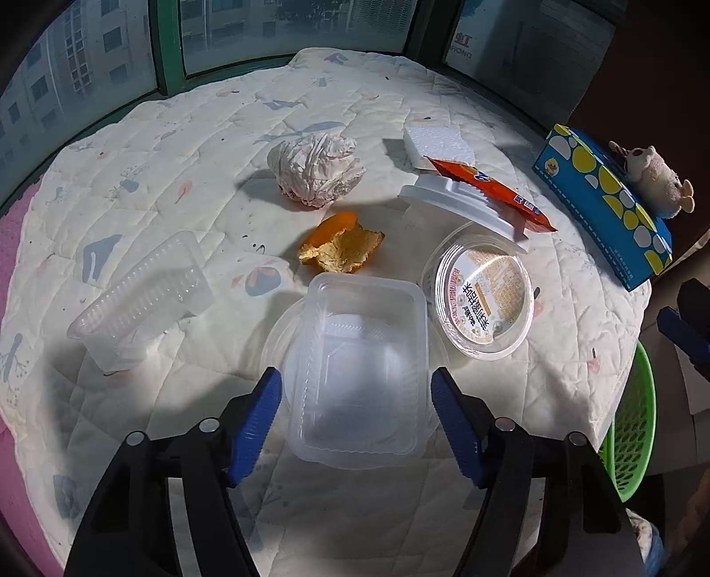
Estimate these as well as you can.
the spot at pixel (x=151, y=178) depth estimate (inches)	7.7
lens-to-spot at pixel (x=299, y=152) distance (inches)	6.2
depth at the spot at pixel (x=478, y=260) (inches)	5.4
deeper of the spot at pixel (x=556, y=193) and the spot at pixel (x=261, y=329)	spot at pixel (x=556, y=193)
